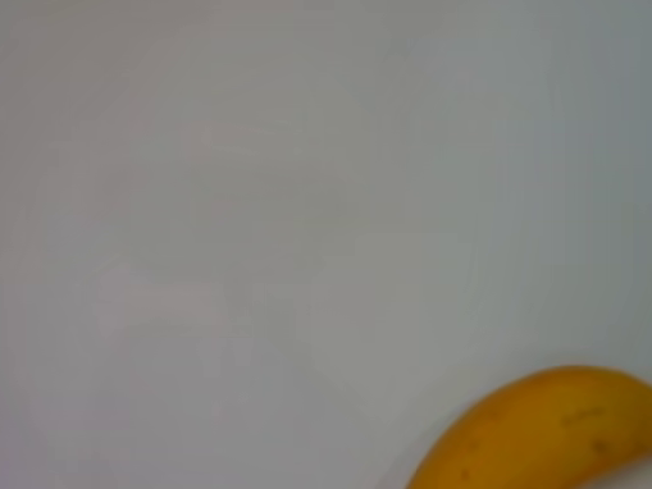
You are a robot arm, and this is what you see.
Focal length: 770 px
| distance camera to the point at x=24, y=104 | 0.367 m |
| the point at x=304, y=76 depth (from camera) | 0.363 m |
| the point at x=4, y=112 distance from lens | 0.365 m |
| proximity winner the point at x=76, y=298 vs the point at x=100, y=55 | the point at x=76, y=298 |
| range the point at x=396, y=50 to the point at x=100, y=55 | 0.145 m |
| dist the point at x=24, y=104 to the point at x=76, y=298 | 0.116 m |
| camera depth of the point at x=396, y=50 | 0.368 m |
